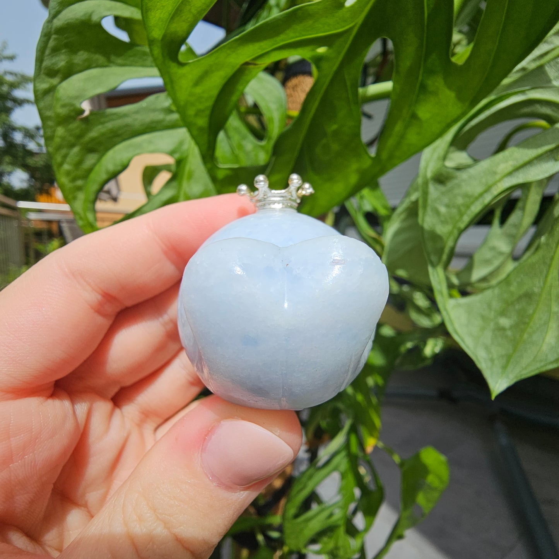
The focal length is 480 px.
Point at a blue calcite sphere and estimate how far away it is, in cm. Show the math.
Position in the image: (281, 310)
Edges: (187, 350), (383, 266)
Apparent span = √((383 - 187)² + (350 - 266)²) = 213 px
Actual span ≈ 3.5 cm
Distance from the camera = focal length · actual span / apparent span = 480 · 3.5 / 213 = 7.9 cm
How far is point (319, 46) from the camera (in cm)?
9.3
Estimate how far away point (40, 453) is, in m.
0.10
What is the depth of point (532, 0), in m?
0.08
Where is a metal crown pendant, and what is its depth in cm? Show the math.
Position in the image: (276, 195)
Edges: (237, 193), (313, 192)
Apparent span = √((313 - 237)² + (193 - 192)²) = 76 px
Actual span ≈ 1.5 cm
Distance from the camera = focal length · actual span / apparent span = 480 · 1.5 / 76 = 9.5 cm
